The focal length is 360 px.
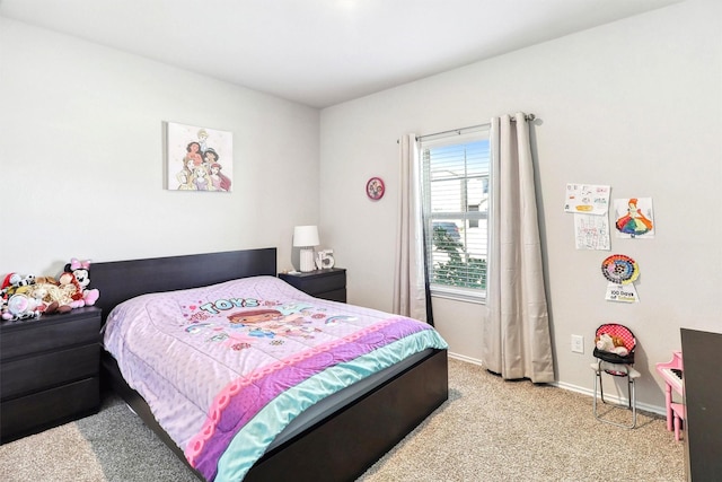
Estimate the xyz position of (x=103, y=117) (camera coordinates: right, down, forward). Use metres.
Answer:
(-1.90, -0.91, 2.63)

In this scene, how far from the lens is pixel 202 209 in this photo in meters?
3.18

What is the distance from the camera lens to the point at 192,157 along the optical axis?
307 centimetres

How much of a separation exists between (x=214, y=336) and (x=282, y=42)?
208 centimetres

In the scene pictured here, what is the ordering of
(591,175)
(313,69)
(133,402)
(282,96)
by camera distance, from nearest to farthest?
(133,402) → (591,175) → (313,69) → (282,96)

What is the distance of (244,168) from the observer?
11.4 ft

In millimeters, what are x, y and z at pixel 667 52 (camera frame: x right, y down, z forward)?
(1871, -1151, 2178)

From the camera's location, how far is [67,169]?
8.15 ft

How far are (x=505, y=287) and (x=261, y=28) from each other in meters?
2.53

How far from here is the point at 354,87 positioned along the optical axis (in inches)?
137

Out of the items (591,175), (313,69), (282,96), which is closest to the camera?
(591,175)

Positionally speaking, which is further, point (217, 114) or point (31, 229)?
point (217, 114)

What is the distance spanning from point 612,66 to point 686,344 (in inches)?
74.4

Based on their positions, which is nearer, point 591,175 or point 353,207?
point 591,175

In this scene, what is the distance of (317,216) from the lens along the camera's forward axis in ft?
13.8

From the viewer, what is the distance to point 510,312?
271 centimetres

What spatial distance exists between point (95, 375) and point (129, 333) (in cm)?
38

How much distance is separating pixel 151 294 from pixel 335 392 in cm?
184

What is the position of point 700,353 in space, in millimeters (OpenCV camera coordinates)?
(1196, 398, 1258)

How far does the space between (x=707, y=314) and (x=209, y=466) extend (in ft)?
9.03

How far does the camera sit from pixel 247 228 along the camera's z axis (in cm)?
352

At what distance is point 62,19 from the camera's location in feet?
7.50

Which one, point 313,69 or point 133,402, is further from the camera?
point 313,69
